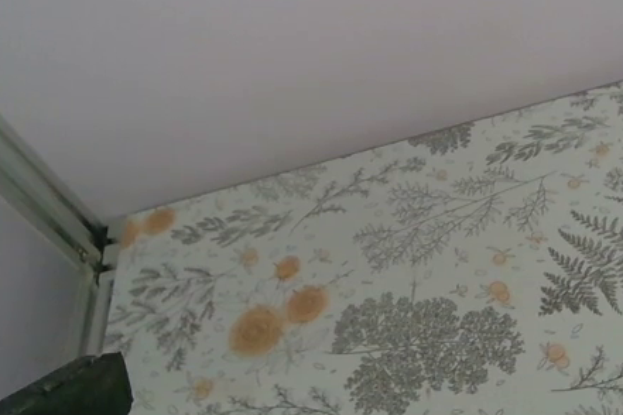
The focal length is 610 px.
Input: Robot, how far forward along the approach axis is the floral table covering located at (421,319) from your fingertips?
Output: 26.8 cm
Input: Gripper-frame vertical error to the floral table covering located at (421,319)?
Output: 20.6 cm down
